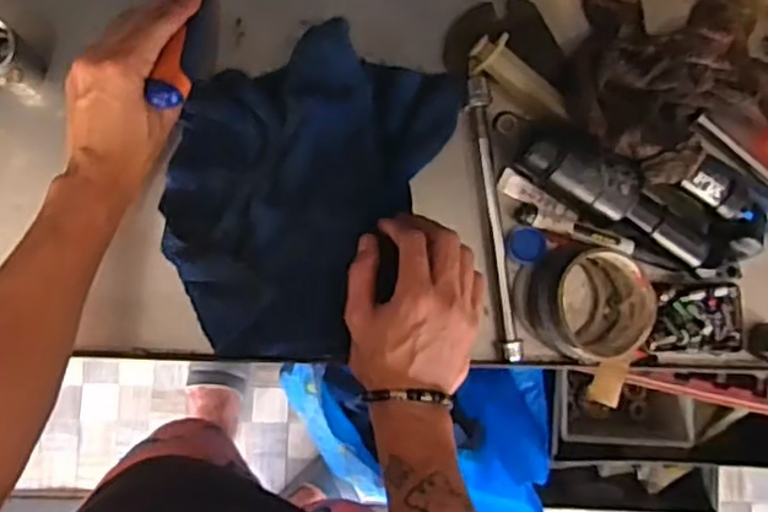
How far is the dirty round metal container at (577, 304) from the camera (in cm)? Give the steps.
Endpoints: (518, 304), (657, 304)
True span ≈ 11.1 cm
Apparent span = 657 - 518 = 139 px
Focal length ≈ 730 px
Depth = focal length * true span / apparent span = 730 * 11.1 / 139 = 58.3 cm
